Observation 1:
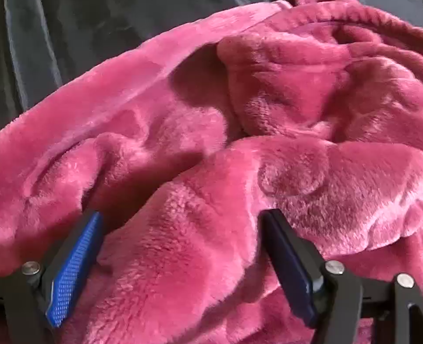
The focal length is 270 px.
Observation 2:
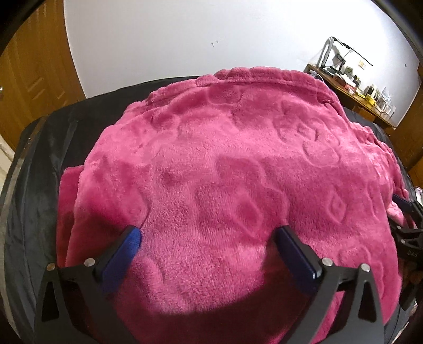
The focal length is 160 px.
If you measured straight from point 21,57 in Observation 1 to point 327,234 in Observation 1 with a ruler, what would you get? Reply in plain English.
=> Approximately 218 mm.
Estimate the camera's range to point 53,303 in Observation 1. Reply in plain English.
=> That's 63 mm.
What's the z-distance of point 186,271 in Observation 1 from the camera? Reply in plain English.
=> Depth: 87 mm.
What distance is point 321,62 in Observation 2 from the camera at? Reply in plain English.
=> It's roughly 1002 mm from the lens.
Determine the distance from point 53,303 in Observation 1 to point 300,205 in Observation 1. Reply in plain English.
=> Straight line: 102 mm.
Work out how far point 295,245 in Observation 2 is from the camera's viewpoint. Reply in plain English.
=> It's roughly 77 mm from the lens.
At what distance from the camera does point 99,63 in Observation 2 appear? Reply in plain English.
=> 878 mm from the camera.
